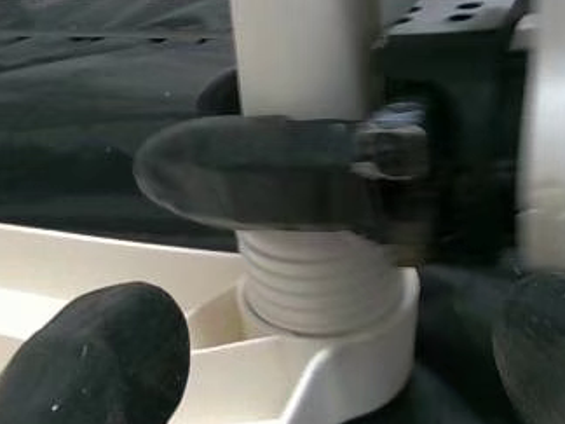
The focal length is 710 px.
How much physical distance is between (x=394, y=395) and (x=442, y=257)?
80mm

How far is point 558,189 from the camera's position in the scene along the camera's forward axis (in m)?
0.144

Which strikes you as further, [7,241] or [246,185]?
[7,241]

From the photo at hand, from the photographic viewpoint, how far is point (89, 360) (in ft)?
0.234

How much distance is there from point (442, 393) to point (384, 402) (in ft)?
0.073

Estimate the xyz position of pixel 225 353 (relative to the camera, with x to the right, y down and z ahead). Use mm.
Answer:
(-16, 40, 197)

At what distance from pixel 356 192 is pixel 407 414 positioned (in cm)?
9.9

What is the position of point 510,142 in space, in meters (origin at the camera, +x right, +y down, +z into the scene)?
(0.048, -0.014, 0.149)

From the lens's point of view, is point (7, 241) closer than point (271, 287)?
No

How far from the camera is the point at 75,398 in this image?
2.56 inches

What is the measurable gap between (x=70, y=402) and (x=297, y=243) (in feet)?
0.398

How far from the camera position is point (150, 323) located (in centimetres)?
8.8

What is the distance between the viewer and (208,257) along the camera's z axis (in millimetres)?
238

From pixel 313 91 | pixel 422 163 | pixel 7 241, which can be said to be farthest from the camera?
pixel 7 241

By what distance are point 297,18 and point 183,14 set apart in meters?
0.429

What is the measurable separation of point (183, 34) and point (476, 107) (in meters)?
0.418

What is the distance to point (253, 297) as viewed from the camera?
0.205m

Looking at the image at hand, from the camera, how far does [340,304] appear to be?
0.193m

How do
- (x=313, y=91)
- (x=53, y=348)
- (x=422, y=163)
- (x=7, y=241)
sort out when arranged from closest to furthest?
(x=53, y=348) < (x=422, y=163) < (x=313, y=91) < (x=7, y=241)

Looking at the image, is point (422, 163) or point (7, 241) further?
point (7, 241)

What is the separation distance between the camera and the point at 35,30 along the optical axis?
0.588 m

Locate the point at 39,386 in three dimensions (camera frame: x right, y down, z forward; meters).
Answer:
(-0.023, 0.017, 0.066)

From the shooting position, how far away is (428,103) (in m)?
0.153
